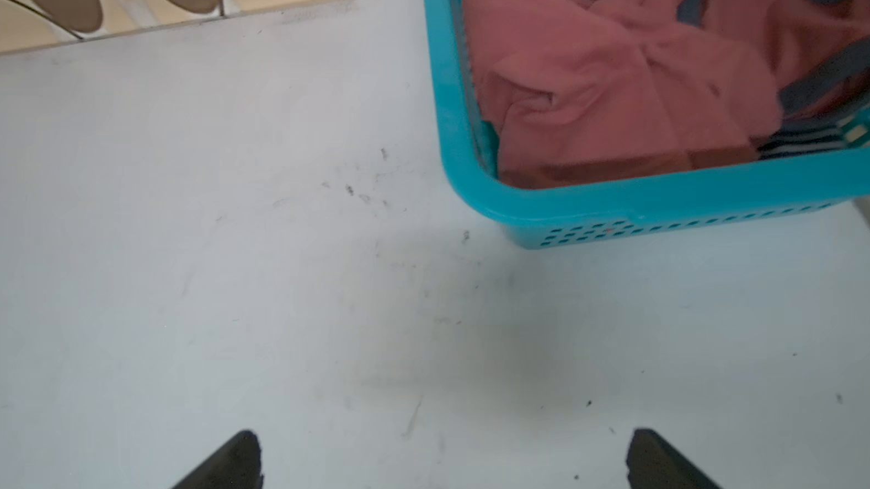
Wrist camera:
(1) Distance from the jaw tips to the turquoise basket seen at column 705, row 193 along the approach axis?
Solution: 5.7 centimetres
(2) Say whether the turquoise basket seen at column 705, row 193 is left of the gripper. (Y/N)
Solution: N
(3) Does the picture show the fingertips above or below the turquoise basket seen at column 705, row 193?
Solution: Below
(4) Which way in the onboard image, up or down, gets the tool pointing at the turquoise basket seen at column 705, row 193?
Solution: Up
